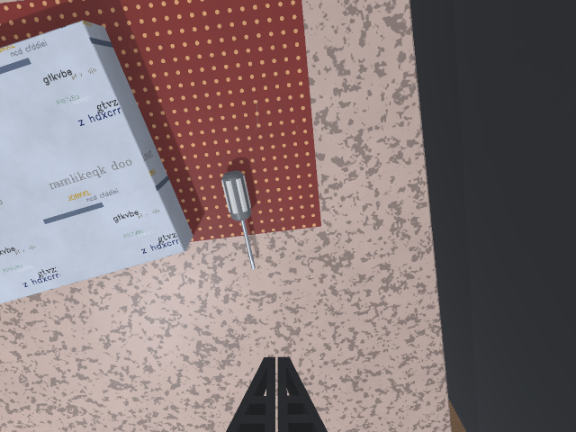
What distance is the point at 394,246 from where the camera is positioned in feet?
1.35

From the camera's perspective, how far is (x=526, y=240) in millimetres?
464

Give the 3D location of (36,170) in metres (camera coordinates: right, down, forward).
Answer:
(-0.228, -0.041, 0.326)

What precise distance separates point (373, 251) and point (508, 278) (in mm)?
259

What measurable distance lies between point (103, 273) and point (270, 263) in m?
0.17

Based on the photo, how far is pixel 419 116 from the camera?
0.36 m

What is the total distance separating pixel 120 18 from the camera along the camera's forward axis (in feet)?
1.05

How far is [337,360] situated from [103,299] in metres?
0.30

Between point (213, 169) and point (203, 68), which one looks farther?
point (213, 169)

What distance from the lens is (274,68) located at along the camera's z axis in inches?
13.38

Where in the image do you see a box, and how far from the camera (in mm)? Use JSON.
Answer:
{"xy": [76, 166], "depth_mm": 326}

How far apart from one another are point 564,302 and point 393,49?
34.9cm

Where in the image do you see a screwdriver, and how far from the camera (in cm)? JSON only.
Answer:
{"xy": [238, 202], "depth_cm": 36.3}

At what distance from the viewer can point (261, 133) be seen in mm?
361

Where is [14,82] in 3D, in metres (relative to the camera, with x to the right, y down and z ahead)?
(-0.228, -0.111, 0.299)

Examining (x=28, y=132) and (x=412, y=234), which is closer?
(x=28, y=132)

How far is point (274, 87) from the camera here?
34.6 centimetres

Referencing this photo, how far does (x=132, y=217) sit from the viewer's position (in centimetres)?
34.5
